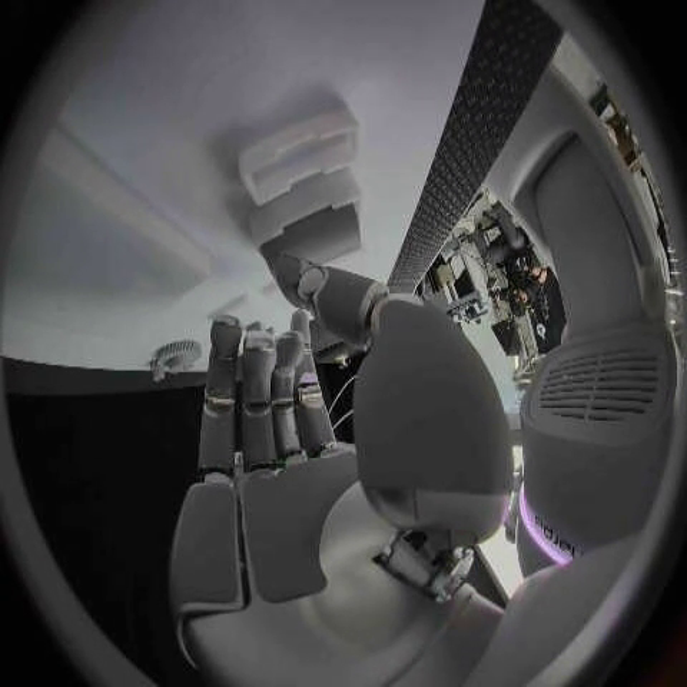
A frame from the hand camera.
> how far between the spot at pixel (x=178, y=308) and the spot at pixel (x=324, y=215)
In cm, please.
Close to 14.7 cm.
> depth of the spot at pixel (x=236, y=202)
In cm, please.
I'd say 8.9 cm.
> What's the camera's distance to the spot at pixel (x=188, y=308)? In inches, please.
5.8 in, roughly.
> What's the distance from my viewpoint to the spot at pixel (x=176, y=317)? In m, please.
It's about 0.148 m away.
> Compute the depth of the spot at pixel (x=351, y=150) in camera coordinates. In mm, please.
That's 84 mm.
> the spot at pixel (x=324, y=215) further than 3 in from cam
yes
